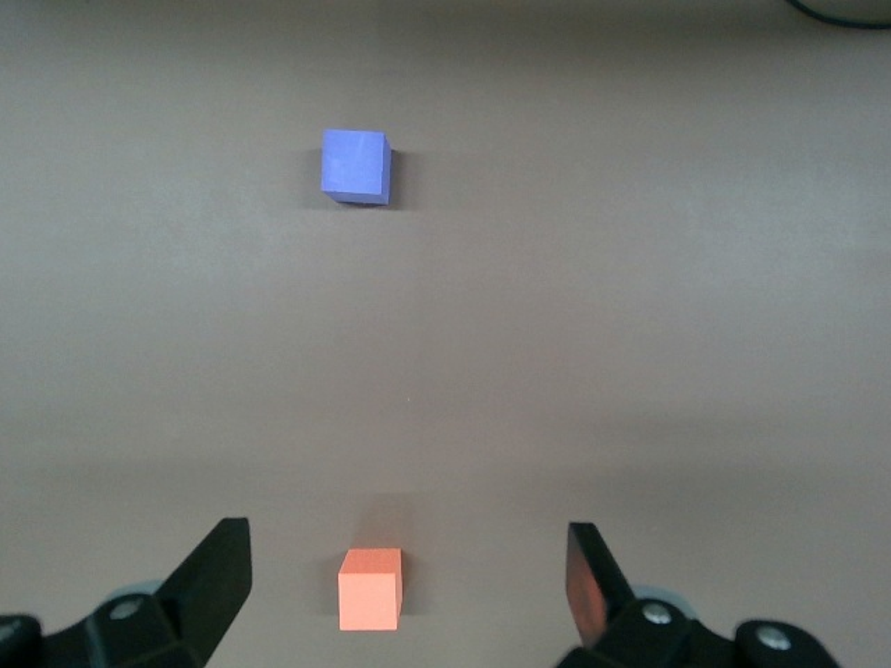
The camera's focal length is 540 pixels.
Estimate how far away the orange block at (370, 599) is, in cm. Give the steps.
Real size ≈ 8.3 cm
Edges: (370, 549), (370, 629)
Size in the image = 629 - 549 = 80 px
Depth = focal length × real size / size in the image = 540 × 8.3 / 80 = 56.0 cm
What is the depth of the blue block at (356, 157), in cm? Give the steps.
Real size ≈ 6.9 cm
Edges: (356, 131), (356, 202)
Size in the image = 202 - 131 = 71 px
Depth = focal length × real size / size in the image = 540 × 6.9 / 71 = 52.5 cm
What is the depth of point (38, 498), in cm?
61.7
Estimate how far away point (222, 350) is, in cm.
60.2
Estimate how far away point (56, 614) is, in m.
0.63
